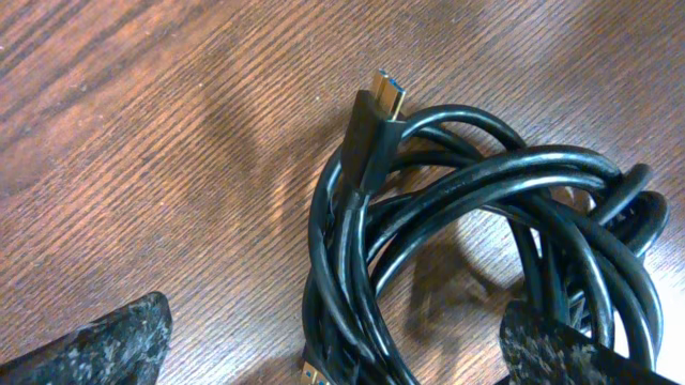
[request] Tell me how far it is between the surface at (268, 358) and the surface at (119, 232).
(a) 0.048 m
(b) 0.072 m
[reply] b
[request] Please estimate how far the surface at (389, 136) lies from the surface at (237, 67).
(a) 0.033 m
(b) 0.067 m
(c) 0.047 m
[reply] b
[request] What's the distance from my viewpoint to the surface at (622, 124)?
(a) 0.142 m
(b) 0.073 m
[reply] a
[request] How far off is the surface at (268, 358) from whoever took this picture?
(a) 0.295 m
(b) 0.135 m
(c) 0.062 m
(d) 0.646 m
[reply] b
